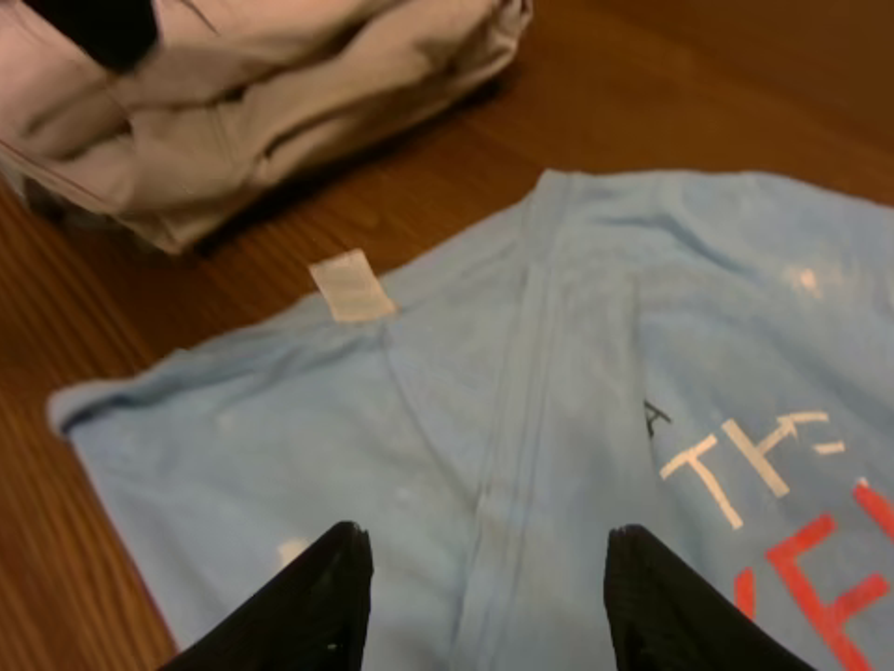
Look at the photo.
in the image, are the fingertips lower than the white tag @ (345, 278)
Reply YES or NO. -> YES.
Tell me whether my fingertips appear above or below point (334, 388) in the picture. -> The fingertips appear below point (334, 388) in the picture.
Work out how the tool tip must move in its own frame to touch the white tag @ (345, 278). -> You'd move 0.067 metres to the left, 0.023 metres down and 0.196 metres forward.
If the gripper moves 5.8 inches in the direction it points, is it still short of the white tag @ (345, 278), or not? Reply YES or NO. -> YES
